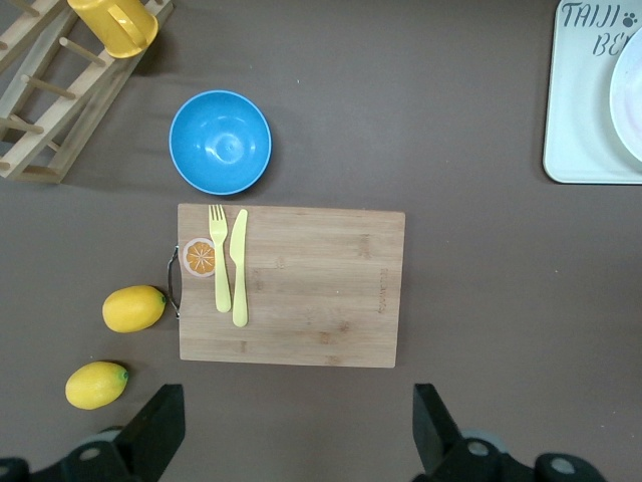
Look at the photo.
distance from the tray at <582, 110> to pixel <519, 74>: 10.6 cm
measured depth of the tray at <582, 110>: 55.8 cm
camera range to pixel <407, 351>: 59.9 cm
pixel <297, 359> camera range: 59.0 cm
pixel <519, 74> depth: 55.4 cm
camera range to pixel <414, 350>: 59.9 cm
distance camera to pixel <227, 255>: 56.5 cm
